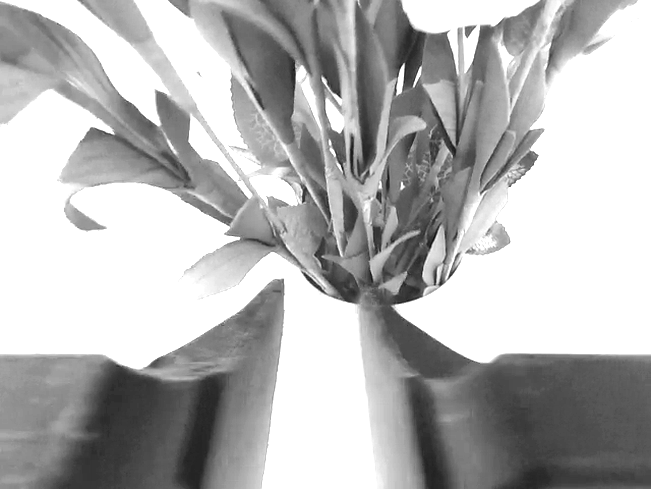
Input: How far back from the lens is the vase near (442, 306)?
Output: ~15.5cm
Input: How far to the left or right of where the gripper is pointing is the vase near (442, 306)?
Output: right: 4.8cm
